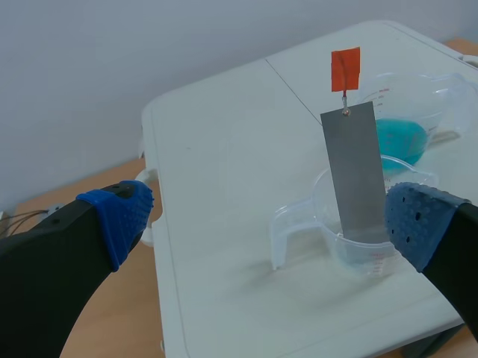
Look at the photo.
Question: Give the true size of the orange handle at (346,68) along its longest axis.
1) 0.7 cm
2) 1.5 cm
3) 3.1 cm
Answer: 3)

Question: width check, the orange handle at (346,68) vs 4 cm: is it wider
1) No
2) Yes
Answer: 1)

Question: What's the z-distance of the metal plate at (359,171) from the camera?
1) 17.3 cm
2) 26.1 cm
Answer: 2)

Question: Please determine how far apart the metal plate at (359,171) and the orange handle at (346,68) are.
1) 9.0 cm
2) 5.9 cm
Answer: 1)

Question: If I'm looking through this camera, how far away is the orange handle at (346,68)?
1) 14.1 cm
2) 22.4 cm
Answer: 2)

